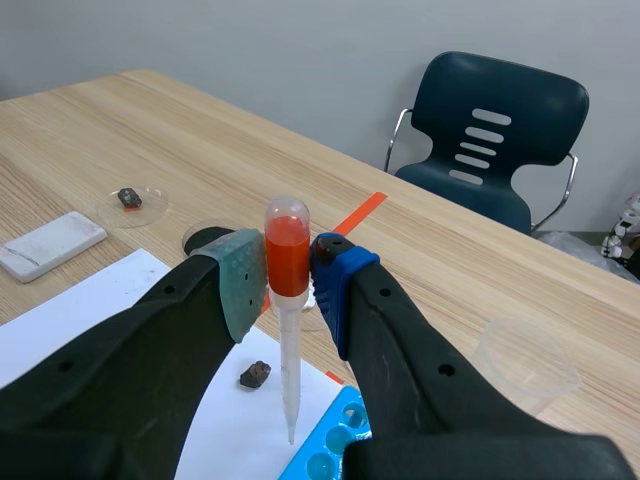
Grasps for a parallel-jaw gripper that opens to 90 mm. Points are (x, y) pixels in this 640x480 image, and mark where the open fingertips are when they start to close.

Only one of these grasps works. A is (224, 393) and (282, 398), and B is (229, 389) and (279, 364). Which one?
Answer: B

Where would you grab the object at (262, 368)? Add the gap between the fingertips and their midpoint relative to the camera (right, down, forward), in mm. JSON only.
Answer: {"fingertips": [[226, 377], [283, 379]], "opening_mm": 54, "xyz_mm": [-67, 134, 373]}

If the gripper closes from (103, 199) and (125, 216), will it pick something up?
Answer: No

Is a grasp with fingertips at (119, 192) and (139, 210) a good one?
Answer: Yes

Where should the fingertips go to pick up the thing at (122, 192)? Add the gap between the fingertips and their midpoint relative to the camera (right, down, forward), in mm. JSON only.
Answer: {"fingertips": [[115, 208], [142, 195]], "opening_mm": 42, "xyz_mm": [-273, -51, 540]}

